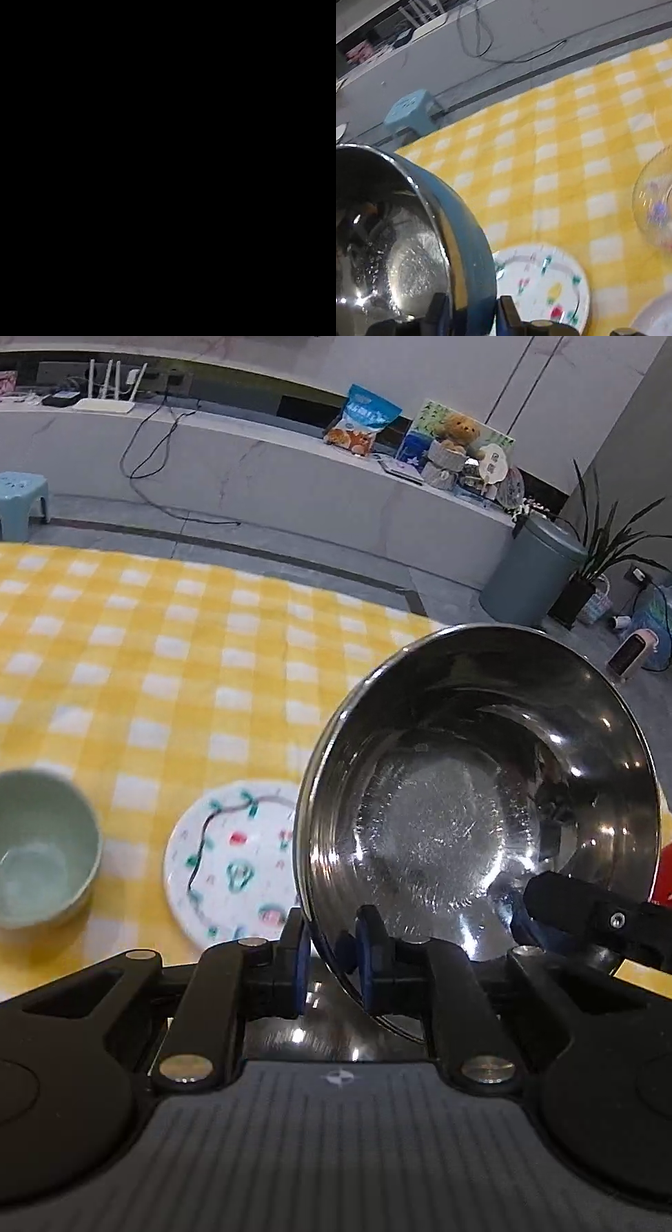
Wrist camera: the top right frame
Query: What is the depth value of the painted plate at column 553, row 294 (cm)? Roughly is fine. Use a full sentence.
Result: Relative to the camera, the painted plate at column 553, row 294 sits at a depth of 33 centimeters.
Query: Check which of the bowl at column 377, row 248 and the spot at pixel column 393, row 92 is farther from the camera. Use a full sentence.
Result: Of the bowl at column 377, row 248 and the spot at pixel column 393, row 92, the one sitting further away is the spot at pixel column 393, row 92.
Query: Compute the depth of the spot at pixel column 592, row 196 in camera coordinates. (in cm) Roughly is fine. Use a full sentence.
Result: Measured from the camera, the spot at pixel column 592, row 196 is 40 centimeters away.
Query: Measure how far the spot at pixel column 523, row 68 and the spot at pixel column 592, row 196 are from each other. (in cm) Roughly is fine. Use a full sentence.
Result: The Euclidean distance from the spot at pixel column 523, row 68 to the spot at pixel column 592, row 196 measures 135 centimeters.
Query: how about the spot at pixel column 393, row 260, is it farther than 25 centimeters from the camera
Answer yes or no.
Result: no
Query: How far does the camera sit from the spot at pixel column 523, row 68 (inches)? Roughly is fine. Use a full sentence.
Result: From where the picture was taken, the spot at pixel column 523, row 68 is about 65 inches away.
